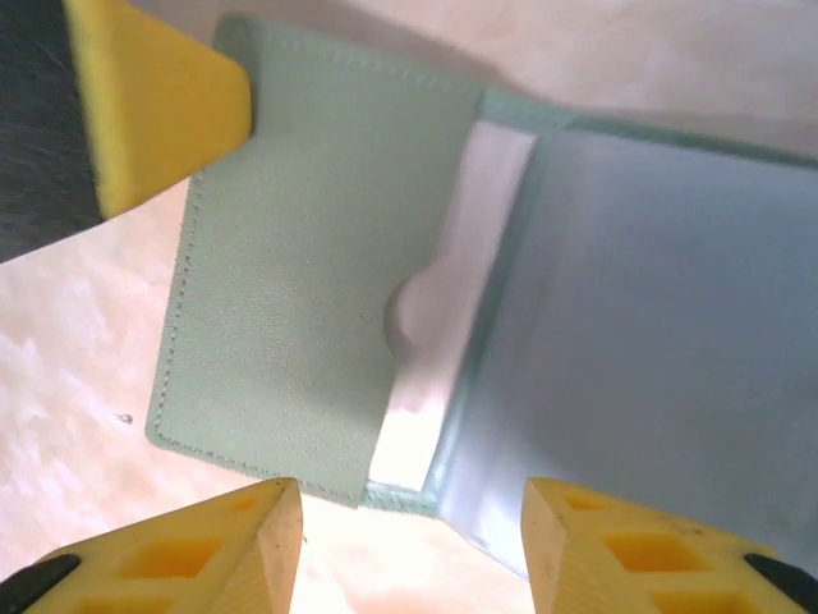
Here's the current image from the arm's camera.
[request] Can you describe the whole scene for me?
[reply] A sage-green, leather-like holder with stitched edges lies open on a pale, mottled surface, with a whitish strip showing on the left part and a smooth bluish-grey panel on the right. A yellow object beside something dark pokes in at the upper left. Two yellow gripper fingers reach in from the bottom edge.
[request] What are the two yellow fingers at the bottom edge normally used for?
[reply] Gripping and picking things up.
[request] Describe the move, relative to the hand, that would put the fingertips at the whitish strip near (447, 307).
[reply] 0.009 m right; 0.019 m up; 0.044 m forward
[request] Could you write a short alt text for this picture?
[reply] A green stitched holder with a clear, bluish-grey panel lies open on a pale mottled surface, with yellow gripper fingers below.
